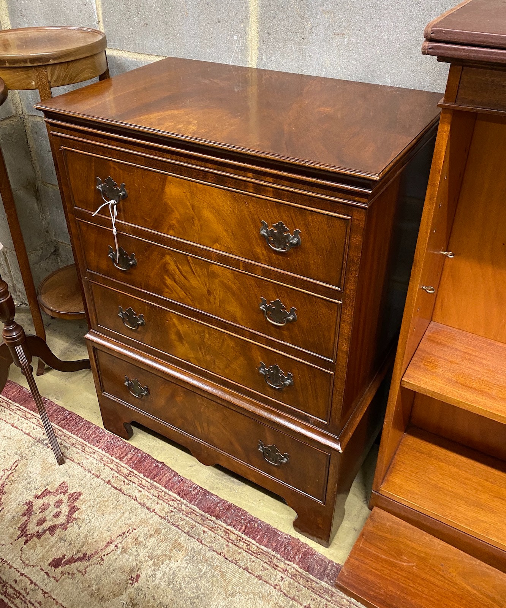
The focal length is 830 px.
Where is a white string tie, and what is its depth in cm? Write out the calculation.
Pixel: (112, 219)
Edges: (107, 200), (118, 259)
Span in the image = sqrt((118 - 107)**2 + (259 - 200)**2) = 60 px
Real span ~ 10.9 cm
Depth = focal length * real span / span in the image = 830 * 10.9 / 60 = 150.8 cm
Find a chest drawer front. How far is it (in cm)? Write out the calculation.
Pixel: (215, 217)
Edges: (67, 169), (344, 257)
Span in the image = sqrt((344 - 67)**2 + (257 - 169)**2) = 291 px
Real span ~ 49.1 cm
Depth = focal length * real span / span in the image = 830 * 49.1 / 291 = 140.0 cm
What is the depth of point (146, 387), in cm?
175.9
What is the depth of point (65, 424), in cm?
194.0
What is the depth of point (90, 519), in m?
1.711
